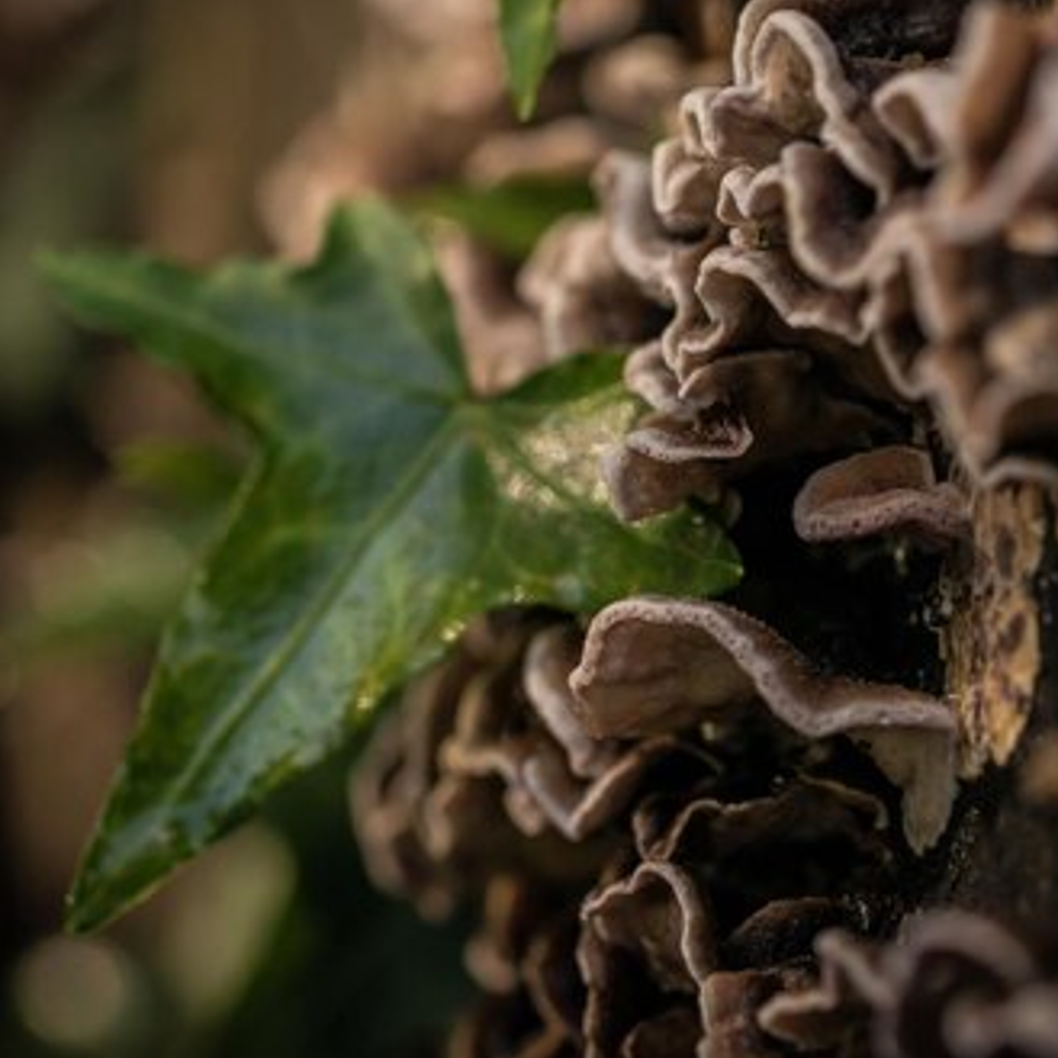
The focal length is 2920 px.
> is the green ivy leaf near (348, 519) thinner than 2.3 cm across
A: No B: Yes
A: No
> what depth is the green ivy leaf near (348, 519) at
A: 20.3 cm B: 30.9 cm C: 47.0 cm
A: 20.3 cm
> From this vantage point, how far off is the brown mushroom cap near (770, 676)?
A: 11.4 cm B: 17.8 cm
B: 17.8 cm
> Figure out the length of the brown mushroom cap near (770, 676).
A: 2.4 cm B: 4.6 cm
A: 2.4 cm
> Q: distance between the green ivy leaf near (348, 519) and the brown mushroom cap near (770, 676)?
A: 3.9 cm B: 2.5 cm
A: 3.9 cm
